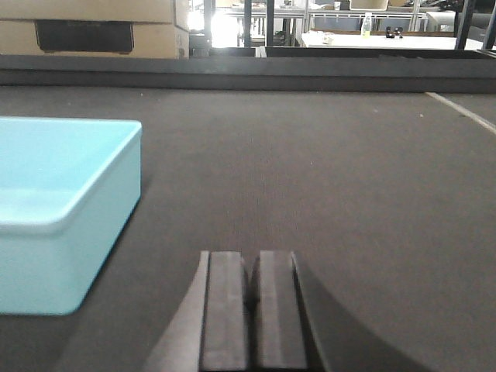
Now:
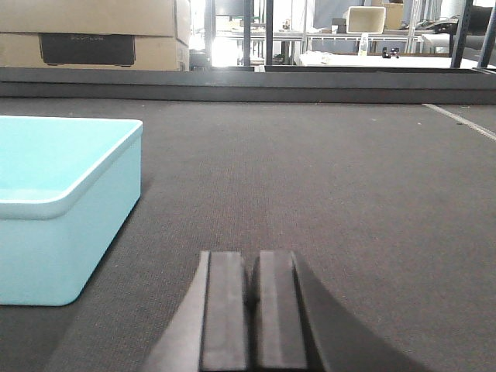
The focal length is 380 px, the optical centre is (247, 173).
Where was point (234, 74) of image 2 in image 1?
[234, 61]
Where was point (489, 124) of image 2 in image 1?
[491, 116]
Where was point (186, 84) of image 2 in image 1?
[186, 71]
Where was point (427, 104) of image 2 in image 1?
[430, 93]
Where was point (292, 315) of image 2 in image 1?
on the gripper
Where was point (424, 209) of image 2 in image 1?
[423, 210]
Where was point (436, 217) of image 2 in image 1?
[436, 219]
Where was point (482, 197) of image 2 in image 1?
[482, 197]
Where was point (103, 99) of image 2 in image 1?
[102, 87]
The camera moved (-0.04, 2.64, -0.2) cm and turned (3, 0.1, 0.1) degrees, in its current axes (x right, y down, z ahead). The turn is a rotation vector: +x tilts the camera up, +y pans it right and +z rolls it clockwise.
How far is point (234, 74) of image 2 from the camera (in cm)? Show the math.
In image 1: (234, 61)
Lens distortion: small
Corrected for the turn = (234, 61) rotated by (-3, -0.1, -0.1) degrees = (233, 82)
Shift in y = 82 - 74 = 8 px, too small to triangulate
Estimated depth ~ 103.8 cm
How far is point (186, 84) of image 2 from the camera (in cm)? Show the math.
In image 1: (186, 71)
Lens distortion: small
Corrected for the turn = (186, 71) rotated by (-3, -0.1, -0.1) degrees = (186, 92)
Shift in y = 92 - 84 = 8 px, too small to triangulate
Estimated depth ~ 105.5 cm
